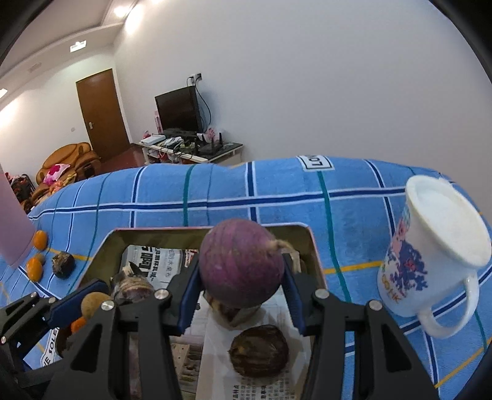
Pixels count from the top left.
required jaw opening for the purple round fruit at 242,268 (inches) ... 1.7
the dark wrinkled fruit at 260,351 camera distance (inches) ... 3.6
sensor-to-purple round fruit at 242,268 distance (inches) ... 3.3
